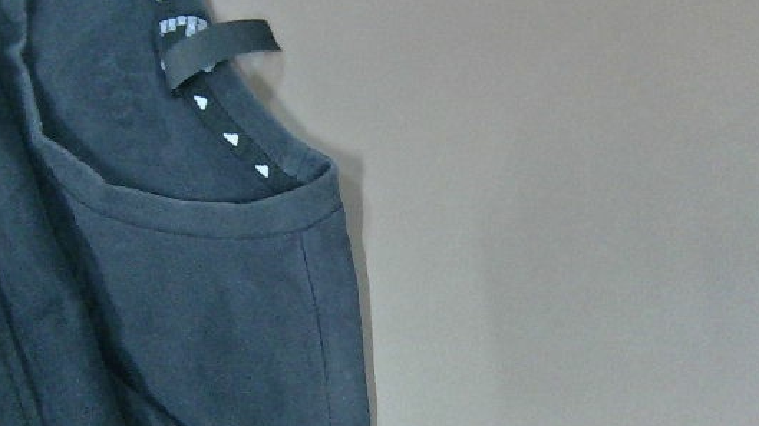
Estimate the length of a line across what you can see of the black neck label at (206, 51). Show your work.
True size ≈ 5.1 cm
Edges: (164, 68), (270, 27)
Apparent size = √((270 − 164)² + (68 − 27)²) = 114 px
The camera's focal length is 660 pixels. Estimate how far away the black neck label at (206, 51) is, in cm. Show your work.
Distance from the camera = focal length × true size / apparent size = 660 × 5.1 / 114 = 29.5 cm
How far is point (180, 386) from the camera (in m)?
0.27
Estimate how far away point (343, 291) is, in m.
0.27
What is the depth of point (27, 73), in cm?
29.1
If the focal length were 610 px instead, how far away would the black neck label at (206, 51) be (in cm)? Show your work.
Distance from the camera = focal length × true size / apparent size = 610 × 5.1 / 114 = 27.3 cm
